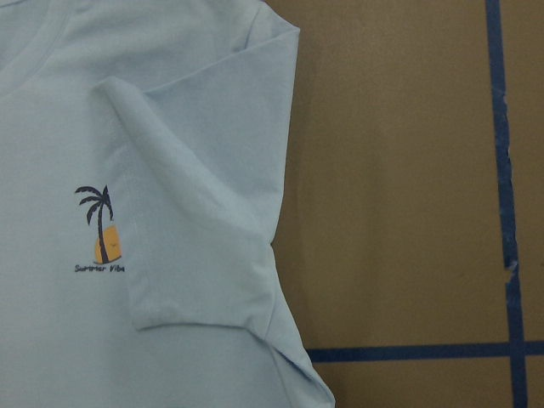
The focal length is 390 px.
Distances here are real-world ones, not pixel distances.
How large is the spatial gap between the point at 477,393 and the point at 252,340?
0.16 m

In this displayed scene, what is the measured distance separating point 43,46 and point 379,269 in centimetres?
30.0

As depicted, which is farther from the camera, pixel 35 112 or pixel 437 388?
pixel 35 112

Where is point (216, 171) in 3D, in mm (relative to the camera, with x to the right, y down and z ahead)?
(-41, -23, 287)

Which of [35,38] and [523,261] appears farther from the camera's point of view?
[35,38]

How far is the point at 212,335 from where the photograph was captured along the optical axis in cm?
27.7

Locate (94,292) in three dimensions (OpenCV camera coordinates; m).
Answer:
(-0.129, 0.065, 0.284)

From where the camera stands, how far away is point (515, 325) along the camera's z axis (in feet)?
0.88

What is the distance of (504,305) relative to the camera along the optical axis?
0.883ft

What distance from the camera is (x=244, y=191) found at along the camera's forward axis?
28.5 cm

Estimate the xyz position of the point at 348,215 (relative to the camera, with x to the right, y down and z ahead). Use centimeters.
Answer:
(5.3, 0.9, 27.9)

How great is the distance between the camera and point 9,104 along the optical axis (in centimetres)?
29.7

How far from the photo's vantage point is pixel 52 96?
296mm

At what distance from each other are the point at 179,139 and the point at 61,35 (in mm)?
123

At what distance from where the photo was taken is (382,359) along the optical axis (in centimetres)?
27.3

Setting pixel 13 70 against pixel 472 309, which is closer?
pixel 472 309

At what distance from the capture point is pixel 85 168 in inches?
11.49

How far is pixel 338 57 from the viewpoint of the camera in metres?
0.28

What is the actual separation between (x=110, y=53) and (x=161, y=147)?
82 mm

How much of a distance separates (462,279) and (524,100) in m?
0.13

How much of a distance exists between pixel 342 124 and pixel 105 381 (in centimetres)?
24.9
